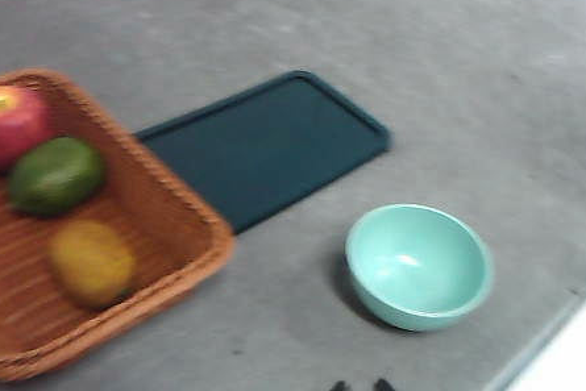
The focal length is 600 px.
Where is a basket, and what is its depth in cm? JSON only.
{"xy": [183, 234], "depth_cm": 48.5}
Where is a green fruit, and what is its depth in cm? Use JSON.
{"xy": [57, 174], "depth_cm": 48.5}
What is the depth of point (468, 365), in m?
0.497
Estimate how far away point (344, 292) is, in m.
0.526
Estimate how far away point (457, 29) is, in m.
0.863
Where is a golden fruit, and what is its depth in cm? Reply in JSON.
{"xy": [94, 263], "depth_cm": 43.6}
